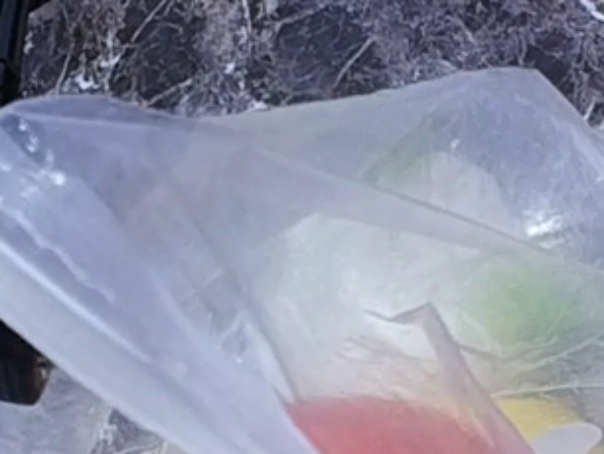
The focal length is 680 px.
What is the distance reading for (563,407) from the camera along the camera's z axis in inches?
9.84

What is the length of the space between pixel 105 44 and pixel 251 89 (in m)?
0.158

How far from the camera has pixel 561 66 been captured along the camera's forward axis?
32.3cm

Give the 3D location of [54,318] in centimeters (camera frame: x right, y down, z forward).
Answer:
(-2.6, 1.0, 6.8)

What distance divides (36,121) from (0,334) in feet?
0.087

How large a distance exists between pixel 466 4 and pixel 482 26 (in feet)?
0.066

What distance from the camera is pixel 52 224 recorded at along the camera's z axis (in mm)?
72

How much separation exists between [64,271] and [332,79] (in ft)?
1.071

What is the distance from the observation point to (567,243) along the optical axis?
0.272m

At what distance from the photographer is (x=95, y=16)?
0.513 m

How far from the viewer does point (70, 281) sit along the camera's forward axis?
0.230 ft

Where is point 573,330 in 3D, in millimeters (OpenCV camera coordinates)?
(109, 42, 257)

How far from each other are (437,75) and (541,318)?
0.500ft

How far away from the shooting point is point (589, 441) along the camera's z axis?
0.245 metres

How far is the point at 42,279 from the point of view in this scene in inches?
2.69

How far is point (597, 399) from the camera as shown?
24.9cm

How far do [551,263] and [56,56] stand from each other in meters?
0.421

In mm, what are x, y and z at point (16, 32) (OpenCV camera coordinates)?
(-259, -174, 559)
